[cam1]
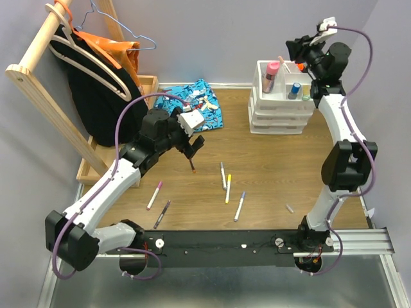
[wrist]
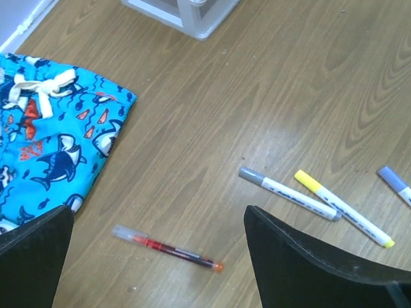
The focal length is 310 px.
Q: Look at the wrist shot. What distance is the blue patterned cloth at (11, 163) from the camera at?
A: Approx. 42.0 cm.
